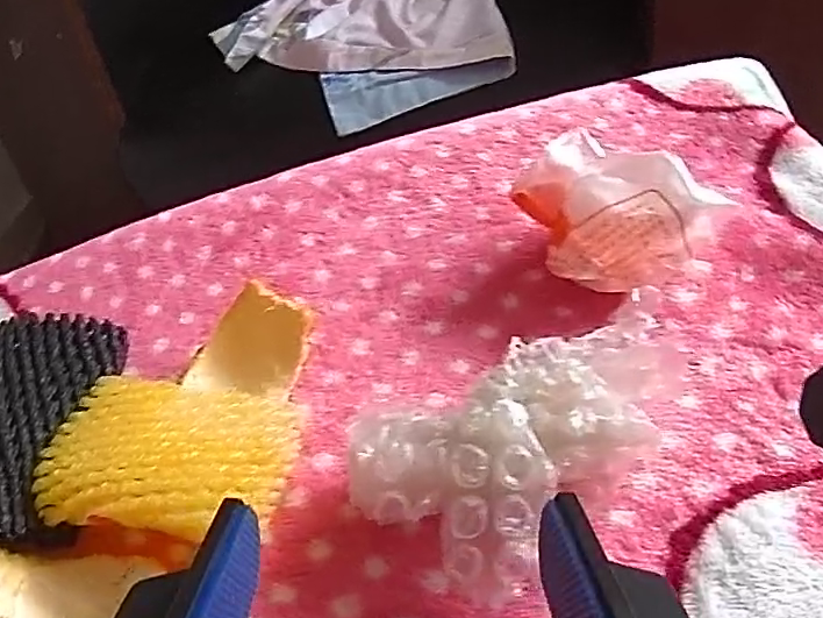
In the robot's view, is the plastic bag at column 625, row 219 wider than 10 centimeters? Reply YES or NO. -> NO
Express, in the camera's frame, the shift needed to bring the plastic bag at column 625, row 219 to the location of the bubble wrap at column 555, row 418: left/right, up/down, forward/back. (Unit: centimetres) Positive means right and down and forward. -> (-3.4, 6.0, -4.4)
